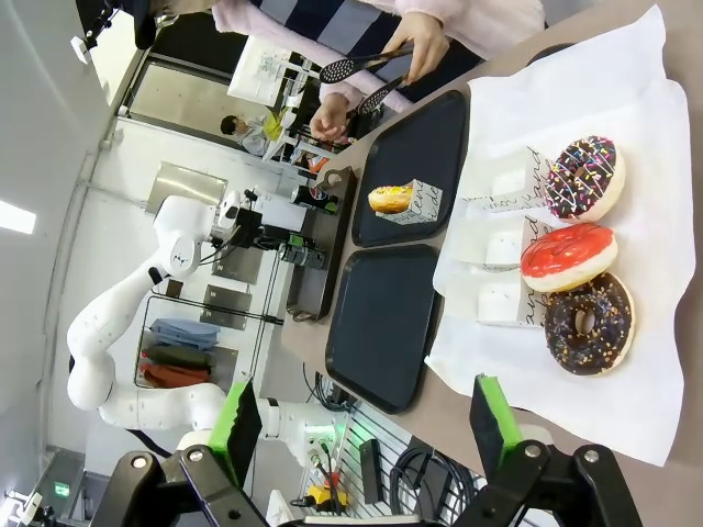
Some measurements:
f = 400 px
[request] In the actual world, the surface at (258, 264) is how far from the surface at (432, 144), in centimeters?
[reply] about 360.5cm
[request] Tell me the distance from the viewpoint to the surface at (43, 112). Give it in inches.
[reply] about 84.7in
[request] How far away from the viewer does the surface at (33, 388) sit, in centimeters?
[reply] about 298.6cm
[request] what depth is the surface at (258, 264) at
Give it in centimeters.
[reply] about 406.7cm
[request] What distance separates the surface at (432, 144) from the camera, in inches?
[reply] about 24.2in
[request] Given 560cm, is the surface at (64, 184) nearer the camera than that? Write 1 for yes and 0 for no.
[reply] 1
